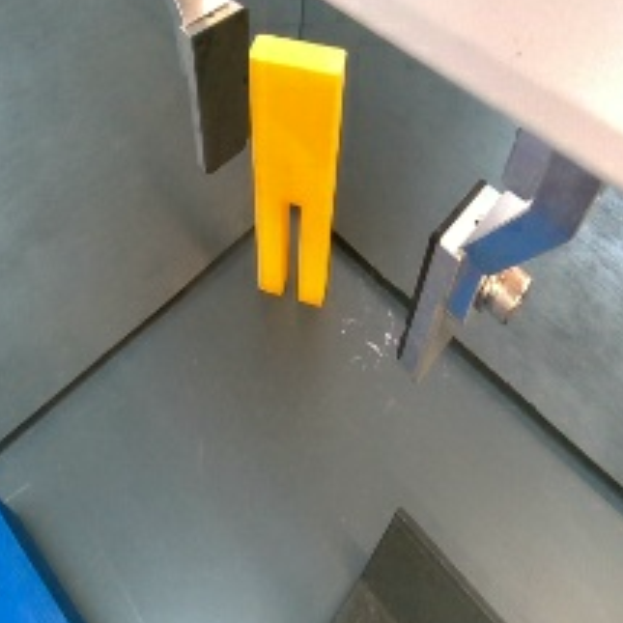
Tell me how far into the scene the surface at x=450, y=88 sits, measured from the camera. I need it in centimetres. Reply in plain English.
The distance from the camera to the surface at x=450, y=88 is 35.5 cm.
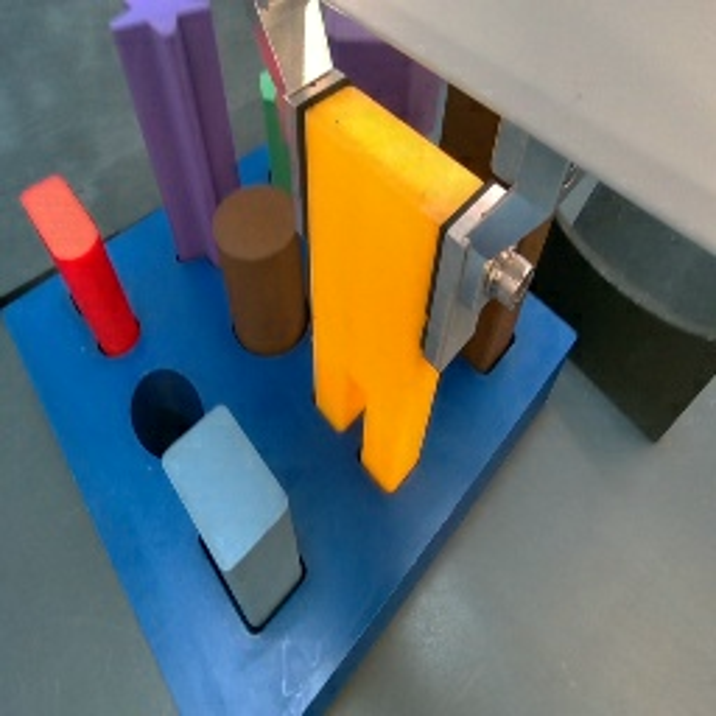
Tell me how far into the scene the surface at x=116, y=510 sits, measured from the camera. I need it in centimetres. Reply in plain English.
The distance from the camera to the surface at x=116, y=510 is 19.2 cm.
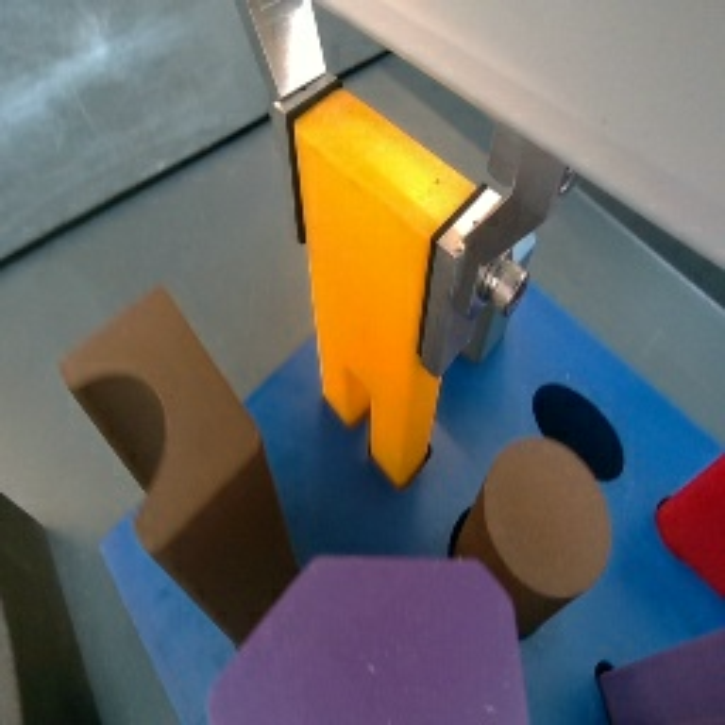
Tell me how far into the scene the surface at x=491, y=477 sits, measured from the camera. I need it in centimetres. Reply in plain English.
The distance from the camera to the surface at x=491, y=477 is 14.7 cm.
